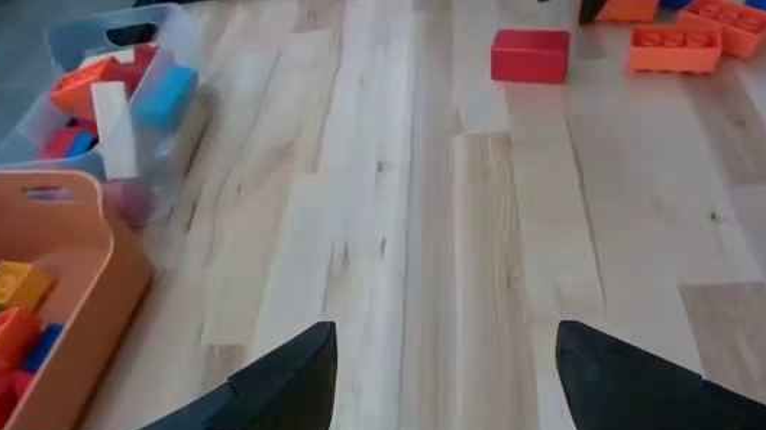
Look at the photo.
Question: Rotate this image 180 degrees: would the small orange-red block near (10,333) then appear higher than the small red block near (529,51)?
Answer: yes

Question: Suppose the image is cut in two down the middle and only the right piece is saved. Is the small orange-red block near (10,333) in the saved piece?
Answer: no

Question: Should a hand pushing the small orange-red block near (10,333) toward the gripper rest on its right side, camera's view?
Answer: no

